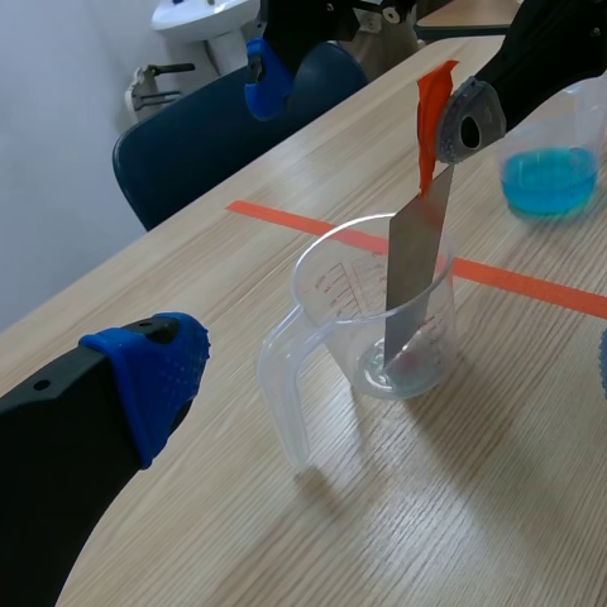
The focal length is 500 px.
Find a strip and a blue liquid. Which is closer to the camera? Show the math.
Strip: pixel (584, 302), depth ≈ 33.1 cm
Blue liquid: pixel (551, 180), depth ≈ 38.4 cm
Compare the depths: 33.1 < 38.4
Closer to the camera: strip
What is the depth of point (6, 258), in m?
1.317
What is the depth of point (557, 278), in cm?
35.4
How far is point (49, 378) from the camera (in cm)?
7.6
